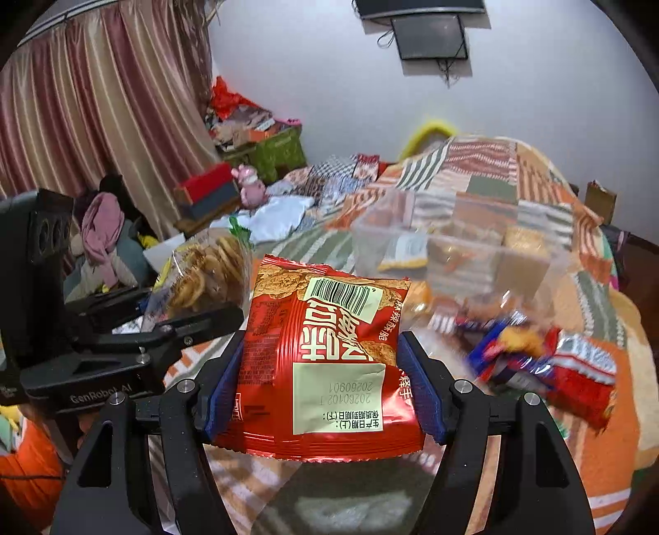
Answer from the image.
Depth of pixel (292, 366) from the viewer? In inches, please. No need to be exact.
3 inches
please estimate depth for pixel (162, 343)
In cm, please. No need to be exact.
10 centimetres
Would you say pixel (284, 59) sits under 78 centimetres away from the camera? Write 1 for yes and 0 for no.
0
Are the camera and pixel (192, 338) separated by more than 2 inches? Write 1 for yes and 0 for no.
1
